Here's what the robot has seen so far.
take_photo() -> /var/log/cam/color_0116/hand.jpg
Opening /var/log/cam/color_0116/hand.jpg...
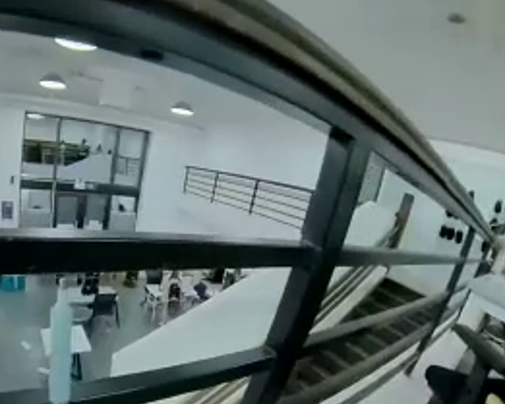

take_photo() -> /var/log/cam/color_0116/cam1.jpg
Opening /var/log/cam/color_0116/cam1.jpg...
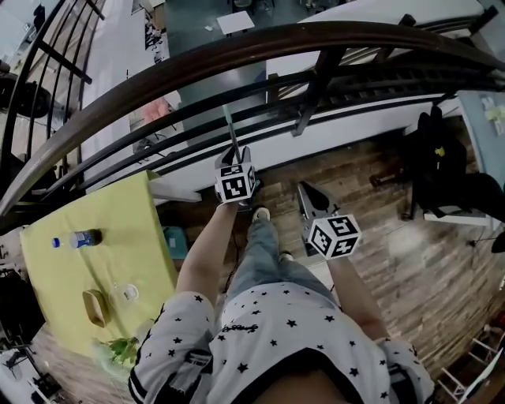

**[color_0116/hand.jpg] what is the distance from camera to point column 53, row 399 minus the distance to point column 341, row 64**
-15 centimetres

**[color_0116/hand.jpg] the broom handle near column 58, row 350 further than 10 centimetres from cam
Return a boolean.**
True

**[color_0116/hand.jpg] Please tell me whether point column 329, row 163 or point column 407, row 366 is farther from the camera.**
Point column 407, row 366

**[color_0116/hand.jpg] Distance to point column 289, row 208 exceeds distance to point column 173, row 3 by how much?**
548 centimetres

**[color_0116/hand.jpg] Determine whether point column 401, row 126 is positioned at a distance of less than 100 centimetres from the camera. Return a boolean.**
True

